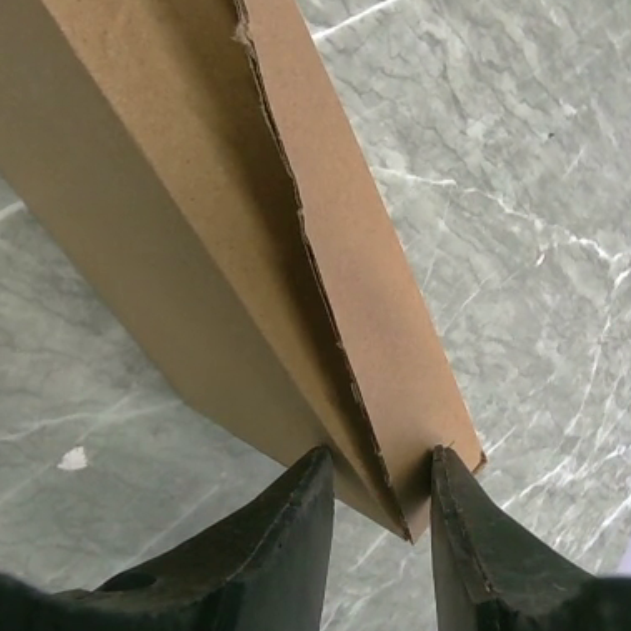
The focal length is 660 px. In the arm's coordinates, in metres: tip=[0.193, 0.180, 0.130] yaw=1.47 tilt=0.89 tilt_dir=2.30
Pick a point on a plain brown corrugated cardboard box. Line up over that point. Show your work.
Plain brown corrugated cardboard box: at (165, 132)
Going straight down, the gripper lands at: (378, 463)
Gap right in the picture ≈ -0.043 m
Gap up in the picture ≈ 0.069 m
Picture right, in the arm's axes = (cos(yaw), sin(yaw)) = (cos(1.47), sin(1.47)) = (0.101, 0.995)
Picture up, in the arm's axes = (-sin(yaw), cos(yaw)) = (-0.995, 0.101)
Move = gap right · picture right + gap up · picture up = -0.043 · (0.101, 0.995) + 0.069 · (-0.995, 0.101) = (-0.073, -0.036) m
New position = tip + move = (0.193, 0.180) + (-0.073, -0.036) = (0.120, 0.144) m
Length of the move = √((-0.073)² + (-0.036)²) = 0.081 m
Lined up before moving (within 0.02 m)? 0.081 ≥ 0.02, so no
